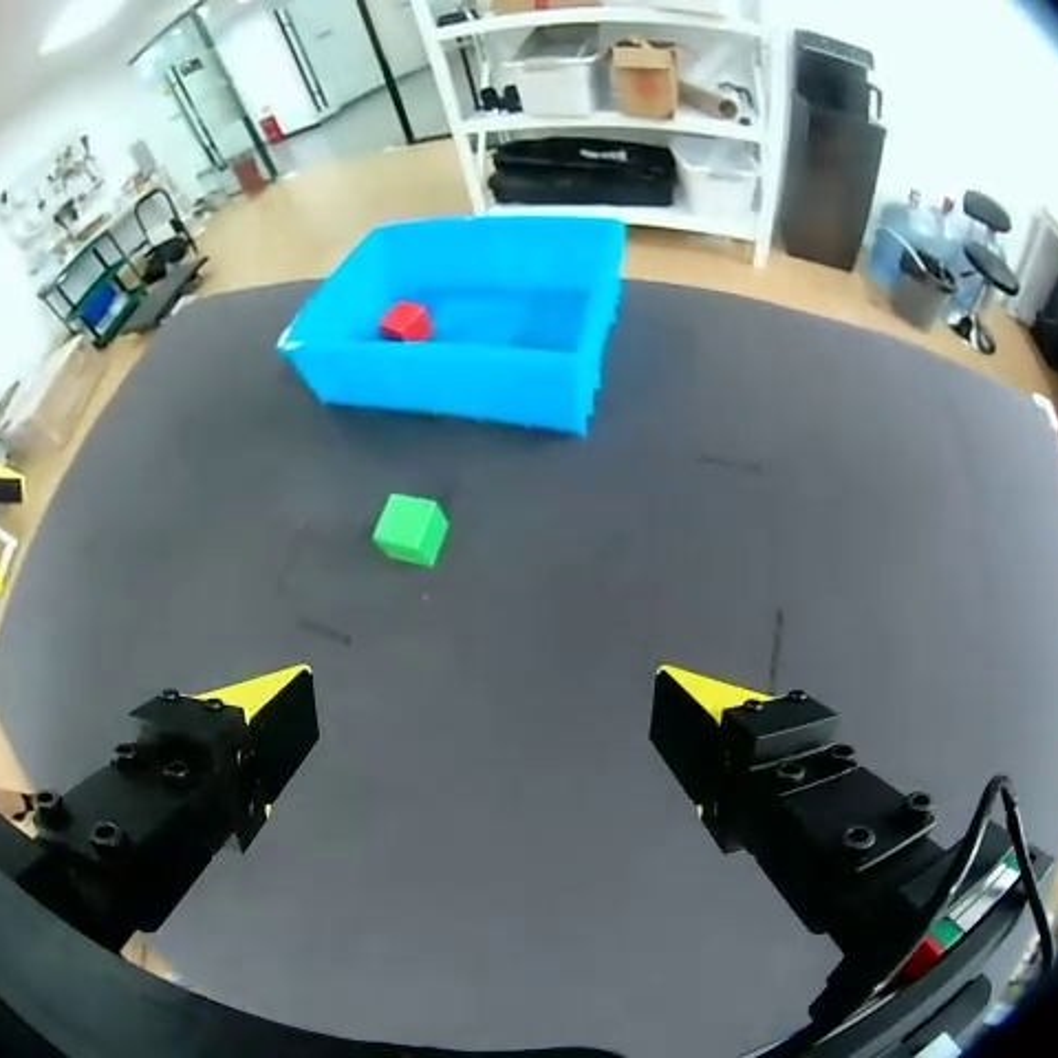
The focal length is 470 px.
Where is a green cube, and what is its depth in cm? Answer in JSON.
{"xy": [411, 530], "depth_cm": 25.6}
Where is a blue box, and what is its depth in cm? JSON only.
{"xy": [448, 393], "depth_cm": 29.7}
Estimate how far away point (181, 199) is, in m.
2.690
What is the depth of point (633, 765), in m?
0.201
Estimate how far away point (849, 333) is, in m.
0.297
